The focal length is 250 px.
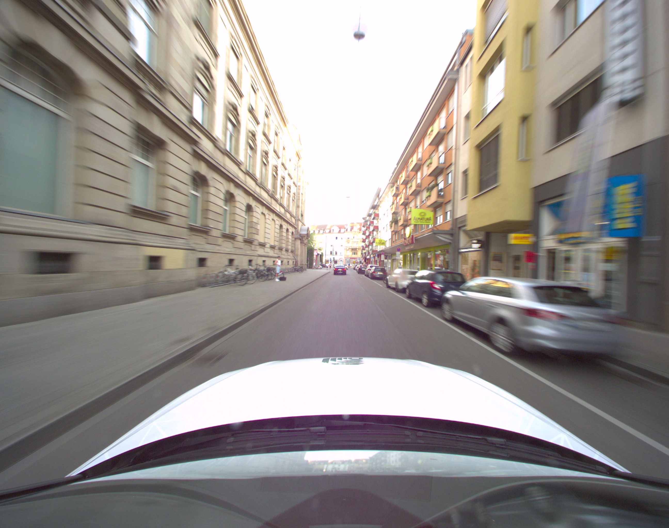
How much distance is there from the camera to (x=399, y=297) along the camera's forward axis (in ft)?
39.0

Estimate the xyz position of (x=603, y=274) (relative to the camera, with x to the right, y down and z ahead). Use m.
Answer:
(8.25, 0.38, 7.82)

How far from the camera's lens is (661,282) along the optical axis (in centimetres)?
612

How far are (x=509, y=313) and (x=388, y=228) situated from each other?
42.8 metres

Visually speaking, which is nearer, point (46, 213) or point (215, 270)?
point (46, 213)

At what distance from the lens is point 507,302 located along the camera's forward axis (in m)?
4.71

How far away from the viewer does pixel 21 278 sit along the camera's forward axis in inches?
193

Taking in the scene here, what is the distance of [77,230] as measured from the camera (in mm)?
6067

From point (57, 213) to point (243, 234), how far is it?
40.7 ft

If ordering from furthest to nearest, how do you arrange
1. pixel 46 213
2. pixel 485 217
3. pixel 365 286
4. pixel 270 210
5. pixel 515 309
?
pixel 270 210 → pixel 365 286 → pixel 485 217 → pixel 46 213 → pixel 515 309

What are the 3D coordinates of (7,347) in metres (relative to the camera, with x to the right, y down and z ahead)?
(-4.91, 1.24, 3.71)

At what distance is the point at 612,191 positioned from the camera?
671cm

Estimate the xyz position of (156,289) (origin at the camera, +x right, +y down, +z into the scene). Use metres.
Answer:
(-6.41, 0.94, 8.76)

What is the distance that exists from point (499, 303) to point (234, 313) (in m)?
6.38

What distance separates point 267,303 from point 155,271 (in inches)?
161

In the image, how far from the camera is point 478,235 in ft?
54.5

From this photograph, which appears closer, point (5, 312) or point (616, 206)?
point (5, 312)

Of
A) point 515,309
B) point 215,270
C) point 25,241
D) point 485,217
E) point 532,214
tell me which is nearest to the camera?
point 515,309

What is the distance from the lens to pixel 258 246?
2194 centimetres

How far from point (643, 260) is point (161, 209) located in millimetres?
15045

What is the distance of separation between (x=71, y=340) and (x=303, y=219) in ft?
128

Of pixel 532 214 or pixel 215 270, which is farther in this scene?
pixel 215 270

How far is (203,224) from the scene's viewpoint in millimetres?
13704
